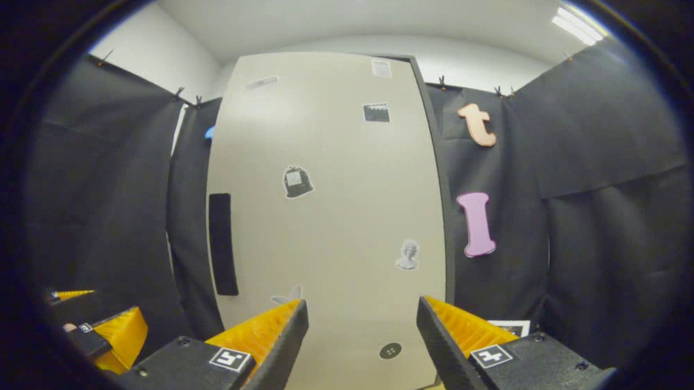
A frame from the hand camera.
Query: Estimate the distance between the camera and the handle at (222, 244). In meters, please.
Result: 0.239m
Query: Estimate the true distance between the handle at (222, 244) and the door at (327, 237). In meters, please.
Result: 0.132m
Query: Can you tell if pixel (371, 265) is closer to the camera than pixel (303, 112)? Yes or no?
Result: Yes
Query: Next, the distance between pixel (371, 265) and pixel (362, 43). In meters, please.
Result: 1.641m
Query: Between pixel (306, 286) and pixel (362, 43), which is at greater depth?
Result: Pixel (362, 43)
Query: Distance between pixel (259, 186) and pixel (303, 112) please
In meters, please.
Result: 0.134m
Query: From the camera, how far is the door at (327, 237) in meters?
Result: 0.264m
